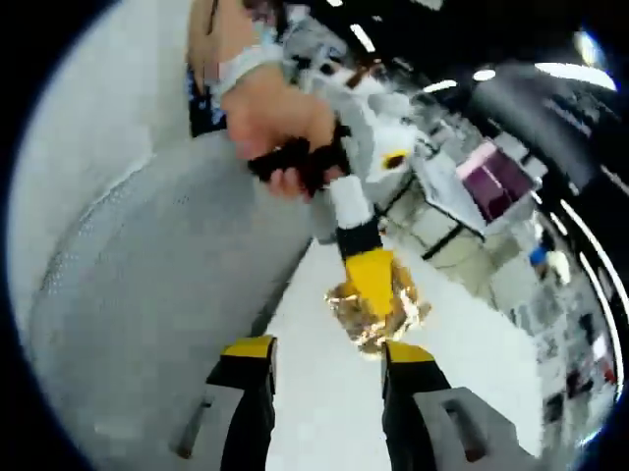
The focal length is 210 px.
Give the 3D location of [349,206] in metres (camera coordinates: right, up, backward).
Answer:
(0.013, 0.024, -0.125)

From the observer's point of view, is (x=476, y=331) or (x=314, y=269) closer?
(x=314, y=269)

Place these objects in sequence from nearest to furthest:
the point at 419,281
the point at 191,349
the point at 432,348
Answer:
the point at 191,349 → the point at 432,348 → the point at 419,281

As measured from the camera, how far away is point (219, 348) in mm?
198

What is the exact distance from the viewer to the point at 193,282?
217 mm

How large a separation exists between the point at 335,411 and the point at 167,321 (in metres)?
0.23

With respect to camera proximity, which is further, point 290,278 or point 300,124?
point 290,278

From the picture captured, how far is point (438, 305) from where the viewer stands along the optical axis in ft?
1.33

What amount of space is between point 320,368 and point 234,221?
0.24 m

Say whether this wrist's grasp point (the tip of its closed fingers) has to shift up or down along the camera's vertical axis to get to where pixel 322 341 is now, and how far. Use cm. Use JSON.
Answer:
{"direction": "down", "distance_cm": 7.3}

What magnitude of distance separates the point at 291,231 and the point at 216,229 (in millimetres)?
120

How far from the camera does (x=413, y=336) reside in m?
0.33

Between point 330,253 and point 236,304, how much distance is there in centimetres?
17.4

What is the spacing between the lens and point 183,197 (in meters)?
0.27

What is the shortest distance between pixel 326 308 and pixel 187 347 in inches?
7.69

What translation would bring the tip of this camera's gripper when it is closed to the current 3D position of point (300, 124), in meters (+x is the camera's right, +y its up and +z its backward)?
(-0.032, 0.146, -0.008)

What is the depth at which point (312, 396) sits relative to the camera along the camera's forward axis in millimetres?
205

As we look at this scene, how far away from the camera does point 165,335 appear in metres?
0.17

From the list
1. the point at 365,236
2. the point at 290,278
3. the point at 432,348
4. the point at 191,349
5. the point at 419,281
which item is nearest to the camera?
the point at 365,236

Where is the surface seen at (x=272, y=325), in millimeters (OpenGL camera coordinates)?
(-68, -100, -240)

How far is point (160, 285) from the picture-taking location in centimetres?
19.3

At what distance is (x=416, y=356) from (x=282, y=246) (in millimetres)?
259

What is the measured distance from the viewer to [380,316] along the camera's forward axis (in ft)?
0.39

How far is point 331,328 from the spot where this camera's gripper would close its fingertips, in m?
0.16

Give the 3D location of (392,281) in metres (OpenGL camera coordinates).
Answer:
(0.039, -0.022, -0.119)

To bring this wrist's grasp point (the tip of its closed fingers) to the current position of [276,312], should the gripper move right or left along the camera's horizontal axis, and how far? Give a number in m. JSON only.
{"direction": "left", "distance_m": 0.076}
